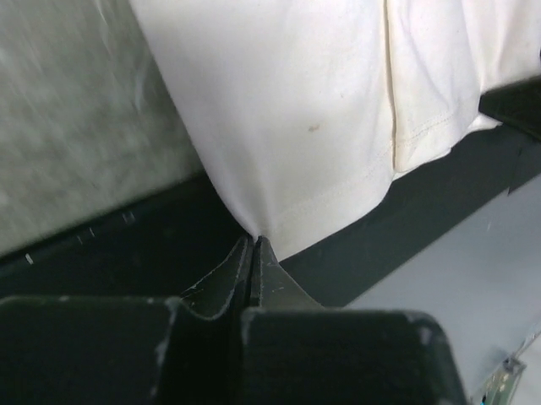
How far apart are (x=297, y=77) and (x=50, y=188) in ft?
0.314

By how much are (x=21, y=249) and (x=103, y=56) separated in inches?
2.61

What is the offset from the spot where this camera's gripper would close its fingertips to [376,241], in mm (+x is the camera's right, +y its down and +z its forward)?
(72, 5, 55)

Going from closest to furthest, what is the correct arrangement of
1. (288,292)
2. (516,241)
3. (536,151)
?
(288,292), (536,151), (516,241)

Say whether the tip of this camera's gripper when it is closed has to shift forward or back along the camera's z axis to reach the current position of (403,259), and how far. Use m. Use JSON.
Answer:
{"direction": "forward", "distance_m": 0.083}

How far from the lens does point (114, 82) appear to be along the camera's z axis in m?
0.102

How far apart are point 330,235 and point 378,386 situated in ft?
0.486

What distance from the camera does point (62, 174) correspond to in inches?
4.07

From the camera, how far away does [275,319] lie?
33 mm

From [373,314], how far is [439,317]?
1.085ft

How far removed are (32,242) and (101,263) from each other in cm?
2.2

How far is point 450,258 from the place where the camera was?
277 millimetres

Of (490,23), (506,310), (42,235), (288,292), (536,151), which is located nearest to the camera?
(288,292)

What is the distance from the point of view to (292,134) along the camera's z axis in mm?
138

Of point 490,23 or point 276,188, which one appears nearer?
point 276,188

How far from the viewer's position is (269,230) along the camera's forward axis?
0.149m

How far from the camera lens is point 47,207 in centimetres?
10.4

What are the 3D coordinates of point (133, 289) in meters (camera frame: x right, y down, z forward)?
(-0.053, 0.034, 0.130)

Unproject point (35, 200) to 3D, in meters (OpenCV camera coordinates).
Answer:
(-0.073, -0.001, 0.102)

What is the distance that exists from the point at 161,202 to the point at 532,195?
1.195ft

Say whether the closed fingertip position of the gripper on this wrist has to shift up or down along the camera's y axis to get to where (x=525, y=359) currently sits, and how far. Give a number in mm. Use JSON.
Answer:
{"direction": "down", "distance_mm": 239}

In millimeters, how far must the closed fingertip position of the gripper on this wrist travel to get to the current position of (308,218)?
28

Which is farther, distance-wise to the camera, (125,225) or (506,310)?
(506,310)

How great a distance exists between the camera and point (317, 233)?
16.5cm

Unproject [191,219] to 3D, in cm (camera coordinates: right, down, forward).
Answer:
(-3.1, 0.6, 13.3)

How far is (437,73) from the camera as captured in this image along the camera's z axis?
6.44 inches

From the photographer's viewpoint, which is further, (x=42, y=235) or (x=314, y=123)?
(x=314, y=123)
